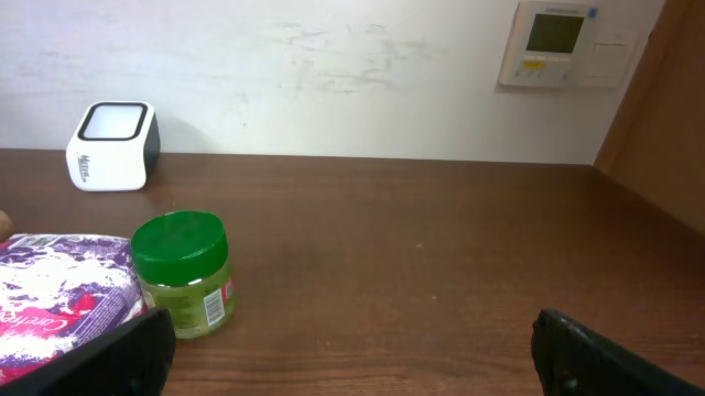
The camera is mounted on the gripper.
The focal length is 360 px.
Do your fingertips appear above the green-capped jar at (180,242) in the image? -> No.
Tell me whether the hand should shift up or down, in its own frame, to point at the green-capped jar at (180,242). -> For pointing at the green-capped jar at (180,242), the required vertical shift in the gripper's frame is down.
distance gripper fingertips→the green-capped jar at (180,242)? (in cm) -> It measures 20.6 centimeters.
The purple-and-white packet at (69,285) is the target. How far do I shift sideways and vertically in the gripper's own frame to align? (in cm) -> The gripper should go 19.3 centimeters to the left and 8.6 centimeters down.
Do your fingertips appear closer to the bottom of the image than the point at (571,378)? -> No.
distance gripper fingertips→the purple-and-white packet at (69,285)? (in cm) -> It measures 24.5 centimeters.
